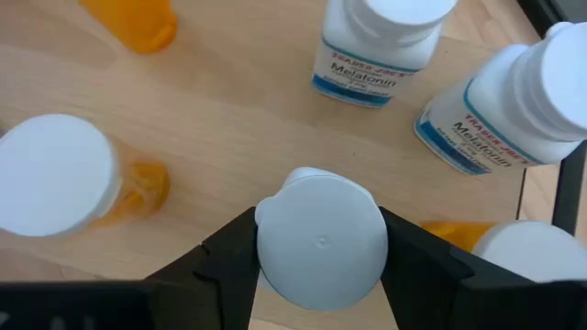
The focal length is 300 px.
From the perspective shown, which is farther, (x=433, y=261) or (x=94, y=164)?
(x=94, y=164)

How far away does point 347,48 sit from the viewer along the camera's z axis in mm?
127

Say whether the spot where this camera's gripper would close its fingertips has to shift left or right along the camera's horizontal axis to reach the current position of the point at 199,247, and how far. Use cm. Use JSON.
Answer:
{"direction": "left", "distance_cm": 3.3}

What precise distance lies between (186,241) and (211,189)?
0.033m

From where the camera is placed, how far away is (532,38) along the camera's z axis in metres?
0.355

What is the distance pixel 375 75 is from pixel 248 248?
0.103m

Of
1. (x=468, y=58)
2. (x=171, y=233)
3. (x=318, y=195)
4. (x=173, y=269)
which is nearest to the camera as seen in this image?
(x=173, y=269)

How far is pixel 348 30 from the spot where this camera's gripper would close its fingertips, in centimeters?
7.4

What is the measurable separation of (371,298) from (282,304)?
52 millimetres

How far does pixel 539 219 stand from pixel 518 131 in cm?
28.7

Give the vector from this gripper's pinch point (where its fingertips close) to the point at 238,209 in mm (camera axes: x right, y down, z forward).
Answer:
(-41, 7, 64)

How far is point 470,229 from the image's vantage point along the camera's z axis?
0.145 m

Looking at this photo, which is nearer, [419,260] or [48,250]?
[419,260]

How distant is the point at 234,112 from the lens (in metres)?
0.181

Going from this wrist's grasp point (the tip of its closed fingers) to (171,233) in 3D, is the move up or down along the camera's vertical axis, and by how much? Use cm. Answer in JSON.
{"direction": "down", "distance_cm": 2.0}

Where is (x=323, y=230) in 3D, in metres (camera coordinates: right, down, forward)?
(0.009, 0.019, 0.088)

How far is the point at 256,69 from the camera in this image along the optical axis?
0.606 ft

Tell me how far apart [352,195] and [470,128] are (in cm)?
8.9

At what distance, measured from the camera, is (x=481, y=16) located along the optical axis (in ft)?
1.170

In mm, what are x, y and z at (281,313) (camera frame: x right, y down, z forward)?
(-6, 83, 167)

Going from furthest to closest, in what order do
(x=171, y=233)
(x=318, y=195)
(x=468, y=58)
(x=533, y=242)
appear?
(x=468, y=58), (x=171, y=233), (x=533, y=242), (x=318, y=195)

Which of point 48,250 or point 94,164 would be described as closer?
point 94,164

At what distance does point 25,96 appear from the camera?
0.583ft

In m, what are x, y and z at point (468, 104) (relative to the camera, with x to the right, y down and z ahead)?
(0.078, -0.028, 0.131)

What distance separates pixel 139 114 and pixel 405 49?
15.0cm

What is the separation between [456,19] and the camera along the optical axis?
0.355 meters

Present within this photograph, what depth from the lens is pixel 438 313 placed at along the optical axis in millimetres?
65
